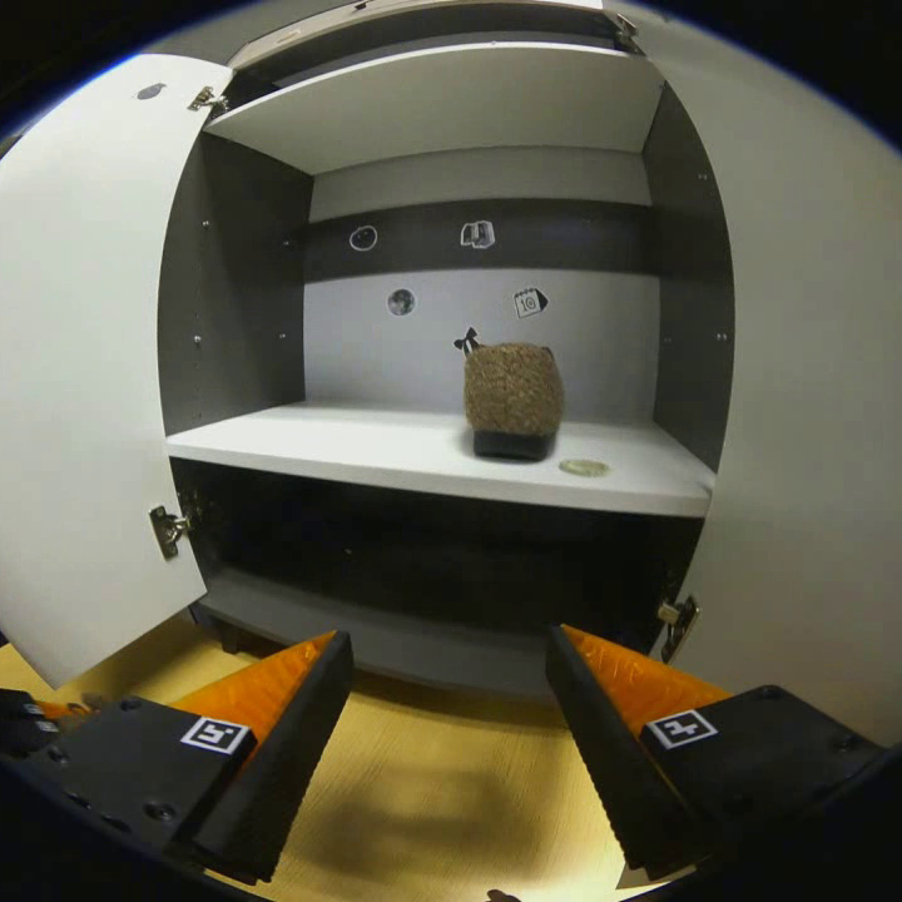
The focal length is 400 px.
Give me the range from the camera to the cabinet. Answer in cm. No need to be exact.
28

Give me the range from the camera to the shoe. Answer in cm. No need to be exact.
25

Give me the range from the camera to the small round disc. Answer in cm. No need to be exact.
26

Check whether the shoe measures more than 16 cm from side to side. Return a boolean.
False

